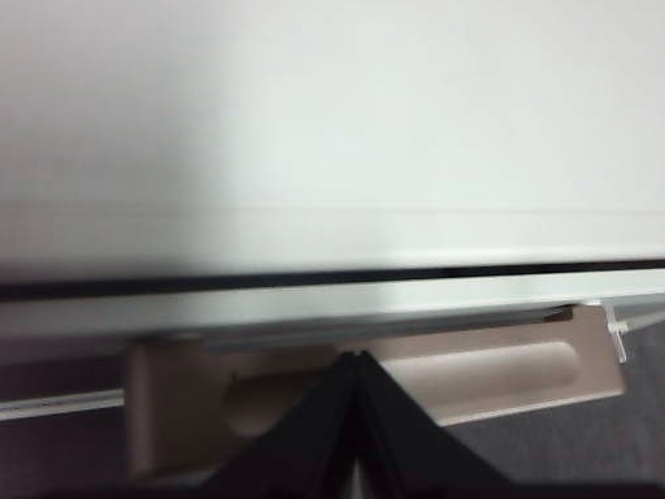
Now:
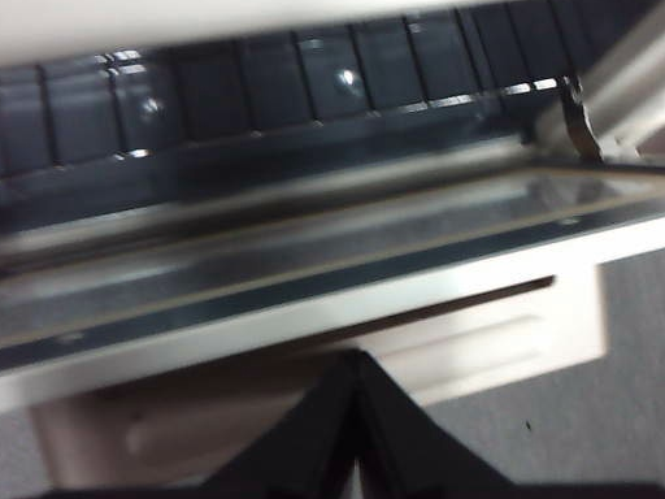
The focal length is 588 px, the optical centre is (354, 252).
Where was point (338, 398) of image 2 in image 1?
on the gripper
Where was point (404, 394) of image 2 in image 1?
on the gripper
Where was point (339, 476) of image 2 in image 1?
on the gripper
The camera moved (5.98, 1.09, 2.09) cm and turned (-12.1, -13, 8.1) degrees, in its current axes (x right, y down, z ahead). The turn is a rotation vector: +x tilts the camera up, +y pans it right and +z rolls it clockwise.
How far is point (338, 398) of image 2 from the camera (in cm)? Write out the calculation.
Same point in image 1: it moves with the camera, so can't triangulate
Depth ≈ 10.6 cm
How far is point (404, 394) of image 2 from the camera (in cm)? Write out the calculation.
Same point in image 1: it moves with the camera, so can't triangulate
Depth ≈ 10.7 cm
